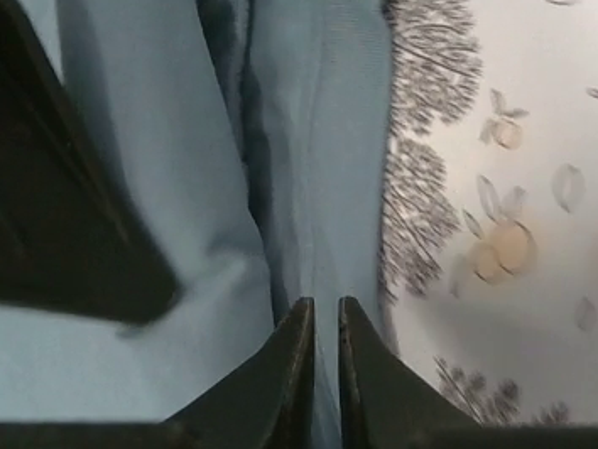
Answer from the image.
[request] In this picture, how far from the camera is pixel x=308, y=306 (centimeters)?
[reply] 13.9
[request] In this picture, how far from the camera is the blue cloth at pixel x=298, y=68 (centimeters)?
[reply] 18.7
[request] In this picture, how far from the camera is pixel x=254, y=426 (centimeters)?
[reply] 7.9
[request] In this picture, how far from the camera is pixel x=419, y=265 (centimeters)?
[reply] 16.0
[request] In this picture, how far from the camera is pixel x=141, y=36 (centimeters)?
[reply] 17.0
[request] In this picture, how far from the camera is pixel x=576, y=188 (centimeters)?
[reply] 12.9
